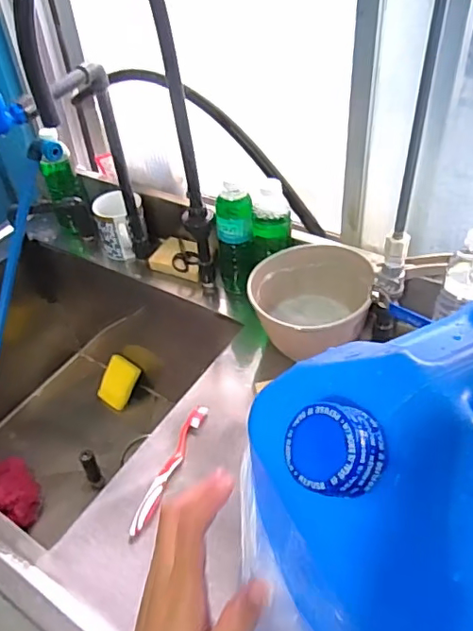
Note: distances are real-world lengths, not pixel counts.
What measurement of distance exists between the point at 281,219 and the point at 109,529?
470 mm

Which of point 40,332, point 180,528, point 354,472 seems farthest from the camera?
point 40,332

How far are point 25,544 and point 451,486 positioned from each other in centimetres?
57.4

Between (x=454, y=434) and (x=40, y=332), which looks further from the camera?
(x=40, y=332)

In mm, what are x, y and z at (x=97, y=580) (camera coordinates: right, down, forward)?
(-155, 294, 600)

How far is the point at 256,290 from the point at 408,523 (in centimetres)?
57.9

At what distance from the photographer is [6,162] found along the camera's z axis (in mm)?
1223

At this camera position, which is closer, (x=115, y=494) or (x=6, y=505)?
(x=115, y=494)

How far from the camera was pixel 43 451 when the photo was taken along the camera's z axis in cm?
113.6

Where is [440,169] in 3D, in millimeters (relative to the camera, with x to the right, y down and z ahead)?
(283, -204, 751)

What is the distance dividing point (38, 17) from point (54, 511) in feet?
3.291

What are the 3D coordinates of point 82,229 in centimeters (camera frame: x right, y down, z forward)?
(-31.0, -17.4, 106.3)

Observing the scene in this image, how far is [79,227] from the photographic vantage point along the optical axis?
3.483 ft

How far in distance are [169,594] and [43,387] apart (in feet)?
3.291

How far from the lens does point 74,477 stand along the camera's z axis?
44.56 inches

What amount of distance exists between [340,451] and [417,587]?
0.064m

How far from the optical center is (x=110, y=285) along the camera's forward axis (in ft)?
4.187

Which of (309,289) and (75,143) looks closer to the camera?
(309,289)

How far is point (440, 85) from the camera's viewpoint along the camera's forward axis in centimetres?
68.9

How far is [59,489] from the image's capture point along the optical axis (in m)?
1.109

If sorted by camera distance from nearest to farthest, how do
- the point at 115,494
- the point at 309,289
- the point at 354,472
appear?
the point at 354,472
the point at 115,494
the point at 309,289

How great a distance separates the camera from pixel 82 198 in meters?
1.034

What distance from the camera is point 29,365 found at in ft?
3.962
